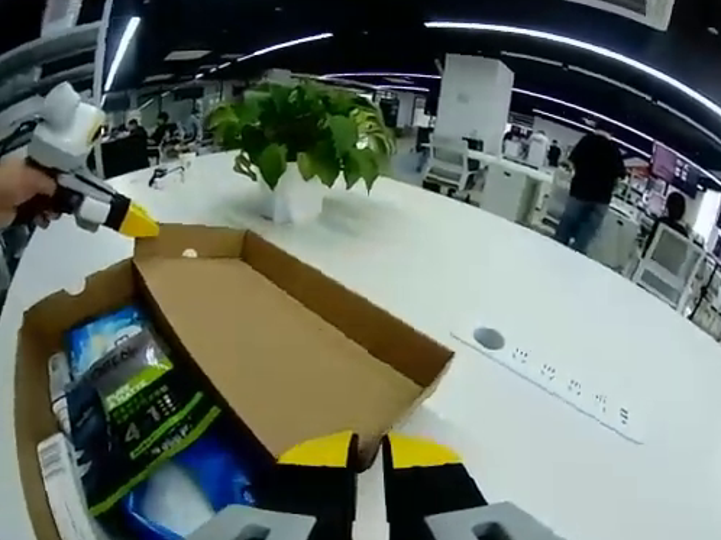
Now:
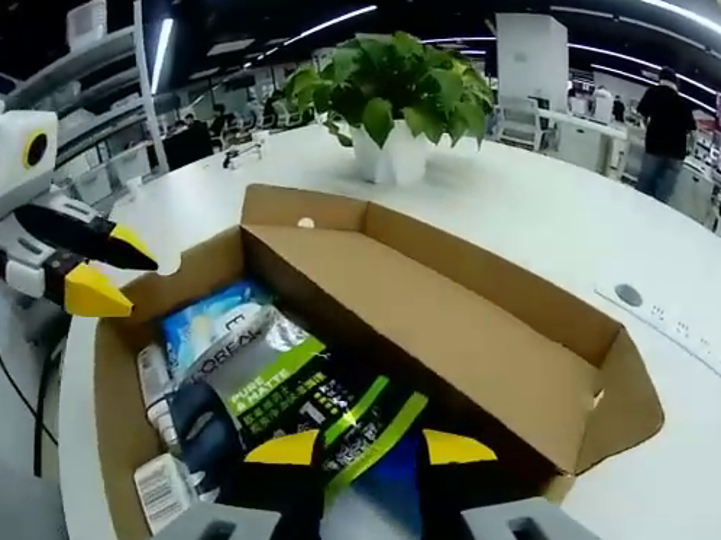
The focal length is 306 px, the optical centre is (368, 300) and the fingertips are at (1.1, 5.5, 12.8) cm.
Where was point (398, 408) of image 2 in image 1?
[203, 415]
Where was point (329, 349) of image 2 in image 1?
[175, 369]
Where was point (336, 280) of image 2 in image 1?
[183, 313]
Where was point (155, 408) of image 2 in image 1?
[58, 403]
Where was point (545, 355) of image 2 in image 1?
[362, 374]
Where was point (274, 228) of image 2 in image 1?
[158, 260]
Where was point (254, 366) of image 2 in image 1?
[127, 376]
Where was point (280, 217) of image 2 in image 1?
[166, 250]
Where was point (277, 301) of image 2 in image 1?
[152, 326]
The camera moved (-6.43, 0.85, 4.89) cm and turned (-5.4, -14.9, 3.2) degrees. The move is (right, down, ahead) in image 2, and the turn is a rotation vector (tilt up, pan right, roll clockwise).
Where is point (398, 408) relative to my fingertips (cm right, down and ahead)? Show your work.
Same point in image 1: (203, 415)
Lens distortion: too large to triangulate
Depth by eye ≈ 13.0 cm
Right of the camera ≈ 1.3 cm
Down from the camera ≈ 4.9 cm
From the fingertips = (right, down, depth) − fingertips = (1.3, 4.9, 13.0) − (1.1, 5.5, 12.8) = (0.2, -0.6, 0.2) cm
Between the fingers? yes
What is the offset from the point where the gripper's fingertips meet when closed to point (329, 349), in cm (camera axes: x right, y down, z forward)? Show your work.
Same point in image 1: (175, 369)
Lens distortion: too large to triangulate
Depth by eye ≈ 17.7 cm
Right of the camera = (x − centre x) × depth / focal length = (329 − 368) × 17.7 / 306 = -2.3 cm
Down from the camera = (y − centre y) × depth / focal length = (349 − 300) × 17.7 / 306 = 2.8 cm
From the fingertips = (right, down, depth) − fingertips = (-2.3, 2.8, 17.7) − (1.1, 5.5, 12.8) = (-3.4, -2.7, 4.9) cm
Between the fingers? no
